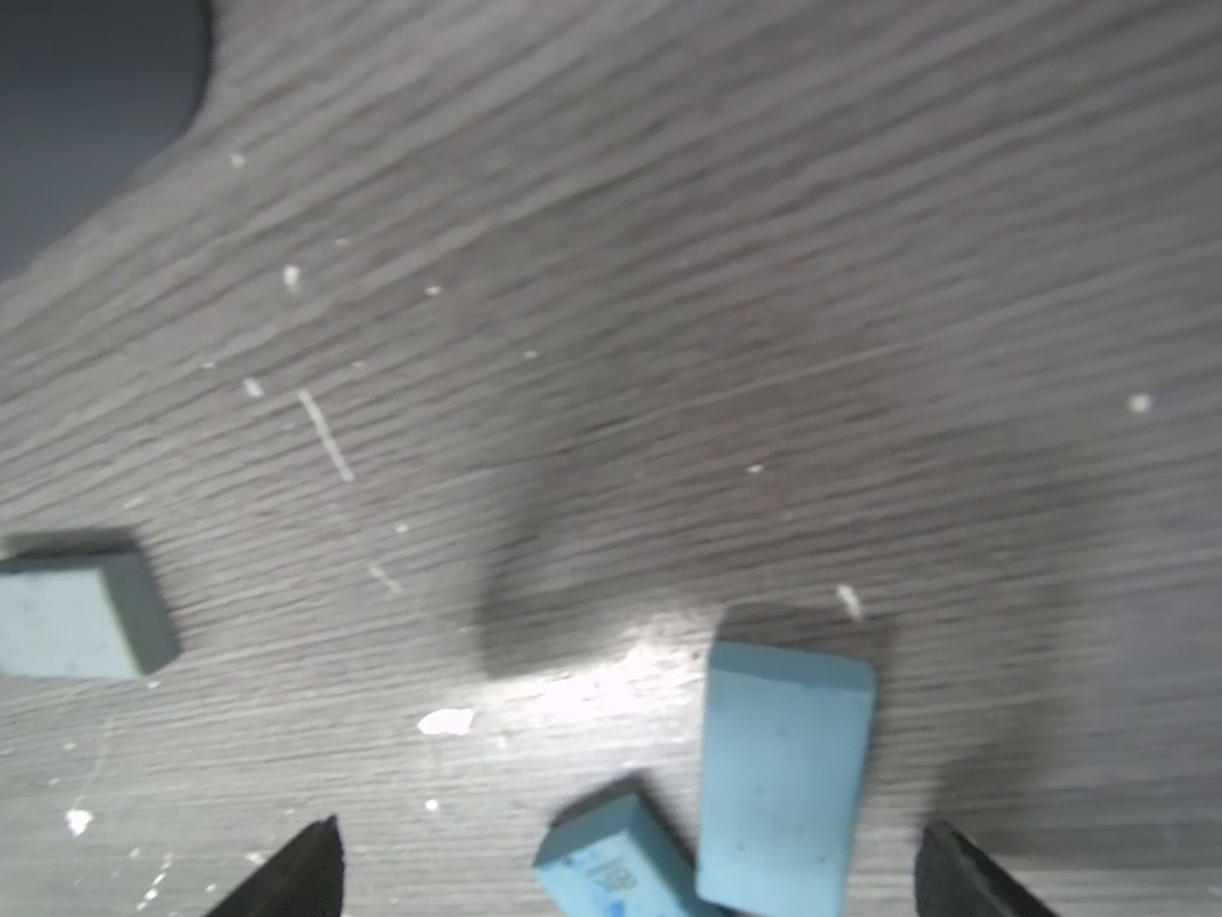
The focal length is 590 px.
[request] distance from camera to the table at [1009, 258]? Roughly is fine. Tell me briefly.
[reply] Looking through the camera, the table at [1009, 258] is about 7 centimetres away.
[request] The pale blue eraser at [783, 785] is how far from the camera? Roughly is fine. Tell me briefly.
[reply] From the lens, the pale blue eraser at [783, 785] is about 9 centimetres away.
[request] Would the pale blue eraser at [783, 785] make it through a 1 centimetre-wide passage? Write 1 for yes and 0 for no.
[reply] 0
